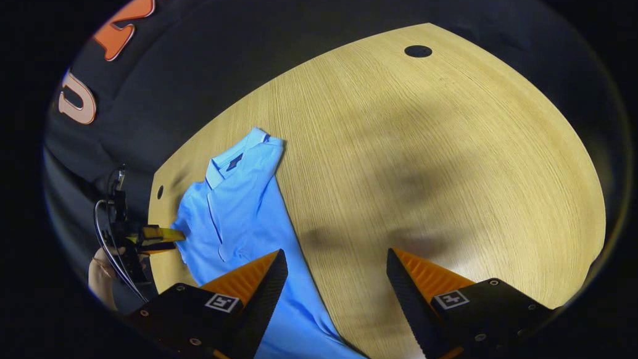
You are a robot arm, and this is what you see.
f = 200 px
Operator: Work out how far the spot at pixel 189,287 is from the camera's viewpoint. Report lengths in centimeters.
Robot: About 7.3 centimeters from the camera.
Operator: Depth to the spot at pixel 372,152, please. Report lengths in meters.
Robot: The spot at pixel 372,152 sits about 0.235 meters away.
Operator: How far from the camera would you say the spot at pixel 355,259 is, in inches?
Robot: 7.7 inches or so.
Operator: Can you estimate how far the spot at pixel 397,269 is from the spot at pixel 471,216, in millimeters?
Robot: Around 110 millimeters.
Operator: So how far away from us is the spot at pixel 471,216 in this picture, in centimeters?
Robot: Roughly 15.4 centimeters from the viewpoint.
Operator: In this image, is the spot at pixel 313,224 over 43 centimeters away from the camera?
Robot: nope
